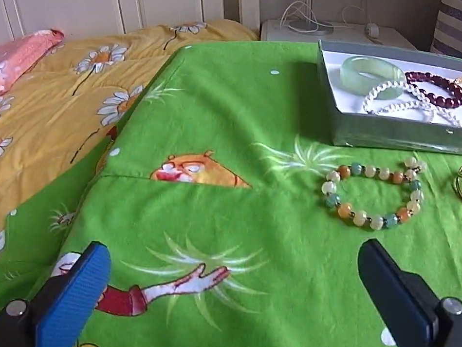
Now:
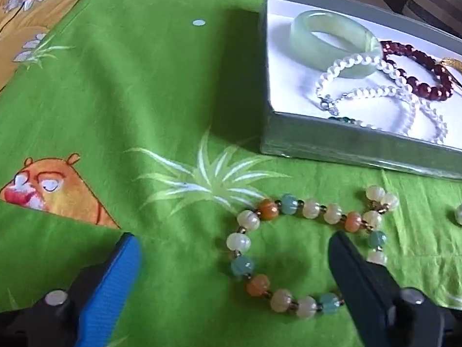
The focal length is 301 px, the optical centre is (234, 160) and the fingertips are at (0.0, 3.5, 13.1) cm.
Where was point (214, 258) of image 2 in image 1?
[314, 200]
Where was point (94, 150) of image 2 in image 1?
[223, 147]
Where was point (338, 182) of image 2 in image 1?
[385, 158]
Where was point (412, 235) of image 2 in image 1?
[440, 186]
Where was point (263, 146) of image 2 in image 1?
[335, 139]
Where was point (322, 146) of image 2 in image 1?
[373, 135]
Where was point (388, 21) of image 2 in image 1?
[411, 57]
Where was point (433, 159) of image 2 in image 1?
[450, 139]
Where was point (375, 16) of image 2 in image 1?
[400, 55]
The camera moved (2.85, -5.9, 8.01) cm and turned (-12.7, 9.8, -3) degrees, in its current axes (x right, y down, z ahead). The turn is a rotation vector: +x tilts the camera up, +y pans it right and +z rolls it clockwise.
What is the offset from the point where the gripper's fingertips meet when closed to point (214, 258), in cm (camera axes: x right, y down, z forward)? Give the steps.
Match in image 1: (314, 200)
Lens distortion: small
Corrected for the turn = (314, 200) rotated by (12.7, -9.8, 3) degrees = (260, 135)
Shift in y = 135 - 258 = -123 px
Pixels from centre = 135 - 160 = -25 px
Depth = (focal length · move down - pixels from centre · move ahead) / shift = (301 · (-5.9) - (-25) · 8.01) / (-123) = (-1775.9 - (-200.25)) / (-123) = -1575.65 / (-123) = 12.8 cm
Right of the camera = (x - centre x) · depth / focal length = (214 - 234) · 12.8 / 301 = -0.9 cm
Down from the camera = (y - centre y) · depth / focal length = (258 - 160) · 12.8 / 301 = 4.2 cm
Offset = (right, down, depth) - fingertips = (-0.9, 4.2, 12.8) - (0.0, 3.5, 13.1) = (-0.9, 0.7, -0.3) cm
Would the fingertips close on that exact spot? yes
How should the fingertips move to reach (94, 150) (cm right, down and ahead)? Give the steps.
Match in image 1: (223, 147)
Lens distortion: too large to triangulate
Depth ≈ 15.1 cm
Right of the camera ≈ -7.6 cm
Down from the camera ≈ -0.5 cm
Offset = (right, down, depth) - fingertips = (-7.6, -0.5, 15.1) - (0.0, 3.5, 13.1) = (-7.6, -4.0, 2.0) cm
Would the fingertips close on that exact spot? no
